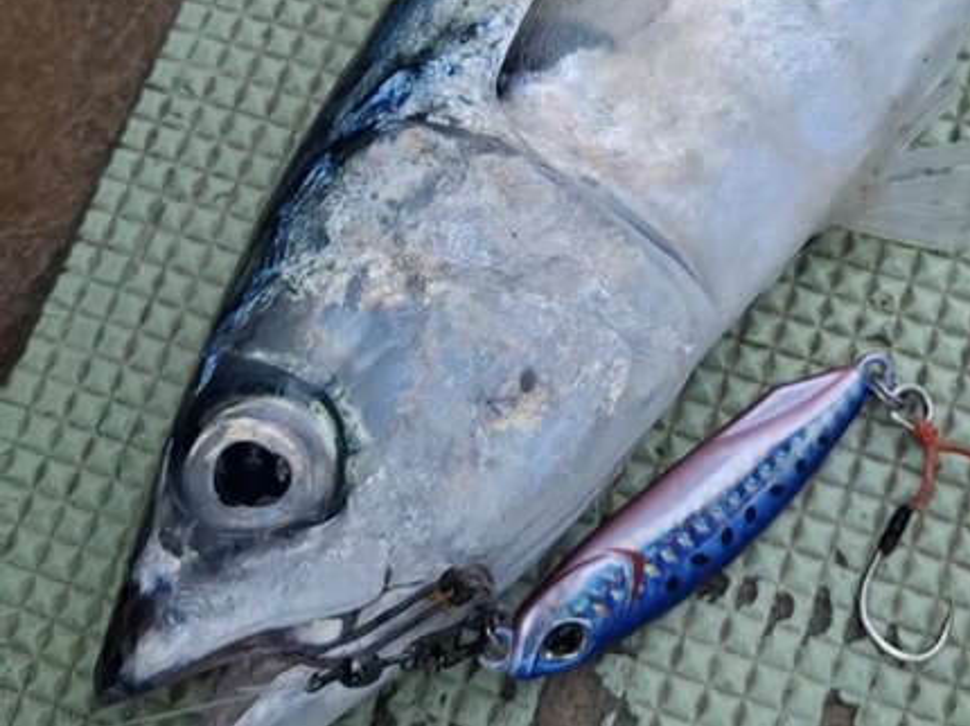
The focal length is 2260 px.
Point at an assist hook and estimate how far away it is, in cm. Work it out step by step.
Position in the image: (903, 512)
Opposite edges: (896, 659), (912, 386)
Apparent span = √((912 − 896)² + (659 − 386)²) = 273 px
Physical span ≈ 3.7 cm
Distance = focal length × physical span / apparent span = 2260 × 3.7 / 273 = 30.6 cm
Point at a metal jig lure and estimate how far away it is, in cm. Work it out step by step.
Position in the image: (689, 521)
Opposite edges: (504, 670), (887, 359)
Apparent span = √((887 − 504)² + (670 − 359)²) = 493 px
Physical span ≈ 6.4 cm
Distance = focal length × physical span / apparent span = 2260 × 6.4 / 493 = 29.3 cm
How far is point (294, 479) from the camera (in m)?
0.256
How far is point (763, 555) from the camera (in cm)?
30.3
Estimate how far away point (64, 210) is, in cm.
33.0
